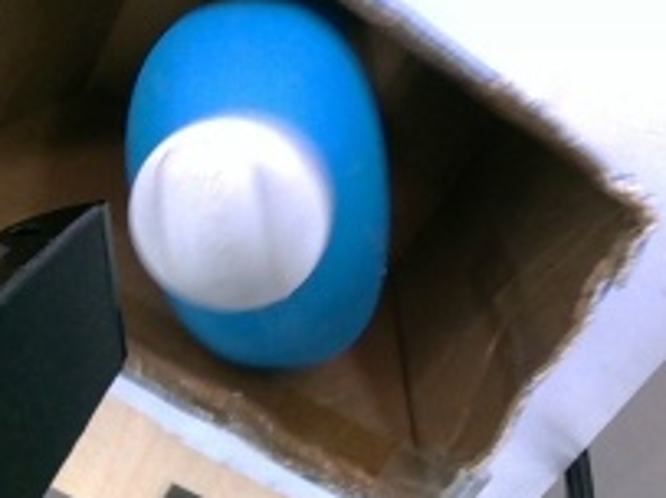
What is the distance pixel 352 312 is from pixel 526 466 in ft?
0.823

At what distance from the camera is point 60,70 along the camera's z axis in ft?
0.802

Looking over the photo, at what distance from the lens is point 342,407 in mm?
194

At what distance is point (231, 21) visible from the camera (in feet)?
0.442

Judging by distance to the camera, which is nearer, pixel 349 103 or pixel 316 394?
pixel 349 103

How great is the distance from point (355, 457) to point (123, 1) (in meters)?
0.203

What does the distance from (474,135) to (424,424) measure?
5.63 inches

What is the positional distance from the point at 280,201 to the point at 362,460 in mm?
89

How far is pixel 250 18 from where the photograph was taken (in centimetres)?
13.5

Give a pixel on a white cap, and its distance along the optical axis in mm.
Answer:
[224,211], 111 mm

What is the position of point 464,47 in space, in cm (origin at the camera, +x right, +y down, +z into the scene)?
(5.5, -8.4, 29.1)

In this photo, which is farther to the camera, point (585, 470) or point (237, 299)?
point (585, 470)

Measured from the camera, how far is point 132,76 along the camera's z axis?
0.965ft

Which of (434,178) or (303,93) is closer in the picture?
(303,93)

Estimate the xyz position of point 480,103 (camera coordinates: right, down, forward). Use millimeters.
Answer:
(62, -62, 294)

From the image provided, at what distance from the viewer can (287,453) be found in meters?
0.168

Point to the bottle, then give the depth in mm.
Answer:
(287,139), 114 mm

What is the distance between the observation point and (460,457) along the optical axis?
17.3cm

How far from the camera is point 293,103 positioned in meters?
0.126
